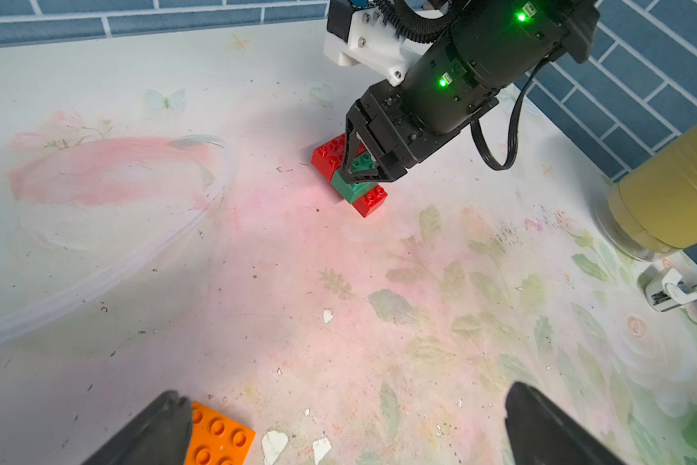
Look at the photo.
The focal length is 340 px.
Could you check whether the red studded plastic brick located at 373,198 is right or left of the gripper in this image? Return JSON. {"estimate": "right"}
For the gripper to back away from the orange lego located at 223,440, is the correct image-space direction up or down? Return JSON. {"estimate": "up"}
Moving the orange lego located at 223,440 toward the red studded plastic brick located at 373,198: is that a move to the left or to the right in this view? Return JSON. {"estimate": "right"}
